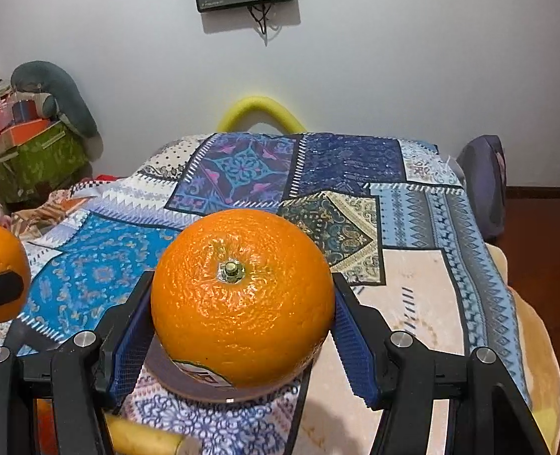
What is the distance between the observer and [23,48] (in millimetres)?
1074

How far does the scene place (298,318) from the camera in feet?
0.276

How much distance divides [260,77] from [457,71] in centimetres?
88.9

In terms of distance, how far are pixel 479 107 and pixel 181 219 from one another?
54.85 inches

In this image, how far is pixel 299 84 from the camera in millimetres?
1206

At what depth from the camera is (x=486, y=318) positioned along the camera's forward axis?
0.287 metres

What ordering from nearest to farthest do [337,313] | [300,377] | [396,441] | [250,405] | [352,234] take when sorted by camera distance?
[396,441]
[337,313]
[250,405]
[300,377]
[352,234]

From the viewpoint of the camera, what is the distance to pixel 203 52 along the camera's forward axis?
114.2 cm

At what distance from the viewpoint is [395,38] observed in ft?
3.385

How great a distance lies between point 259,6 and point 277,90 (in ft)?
1.240

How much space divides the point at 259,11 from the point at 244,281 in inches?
50.51

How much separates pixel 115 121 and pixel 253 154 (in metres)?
1.159

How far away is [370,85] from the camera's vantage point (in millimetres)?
1172

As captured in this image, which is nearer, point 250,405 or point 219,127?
point 250,405

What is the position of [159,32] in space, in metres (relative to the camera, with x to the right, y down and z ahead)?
(-0.510, -0.858, 1.087)

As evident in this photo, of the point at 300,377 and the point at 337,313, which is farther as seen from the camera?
the point at 300,377

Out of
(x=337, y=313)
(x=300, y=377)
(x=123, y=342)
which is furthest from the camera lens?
(x=300, y=377)

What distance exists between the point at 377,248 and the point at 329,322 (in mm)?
345

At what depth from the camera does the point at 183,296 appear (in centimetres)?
8.3

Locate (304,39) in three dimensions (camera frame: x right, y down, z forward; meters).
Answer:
(0.120, -0.754, 1.082)

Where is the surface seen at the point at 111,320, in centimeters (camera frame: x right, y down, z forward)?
(-4.8, 2.8, 7.8)

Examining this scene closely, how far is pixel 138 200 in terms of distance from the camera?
520mm

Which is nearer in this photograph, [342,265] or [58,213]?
[342,265]
